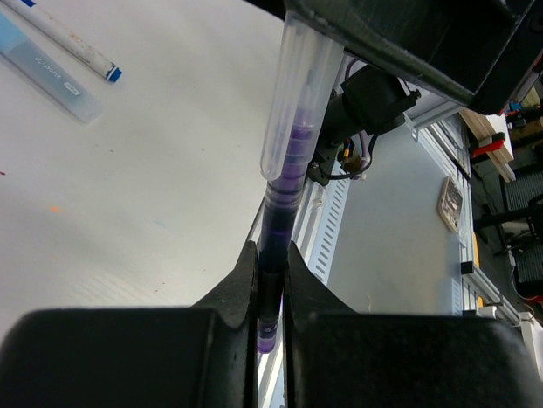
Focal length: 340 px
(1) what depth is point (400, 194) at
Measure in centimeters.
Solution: 65.2 centimeters
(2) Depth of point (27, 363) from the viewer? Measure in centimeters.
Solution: 3.2 centimeters
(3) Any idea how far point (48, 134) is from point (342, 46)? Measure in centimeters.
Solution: 28.4 centimeters
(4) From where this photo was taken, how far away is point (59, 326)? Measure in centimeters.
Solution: 3.4 centimeters
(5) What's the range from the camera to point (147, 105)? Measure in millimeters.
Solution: 346 millimeters
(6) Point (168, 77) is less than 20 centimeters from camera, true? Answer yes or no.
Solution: No
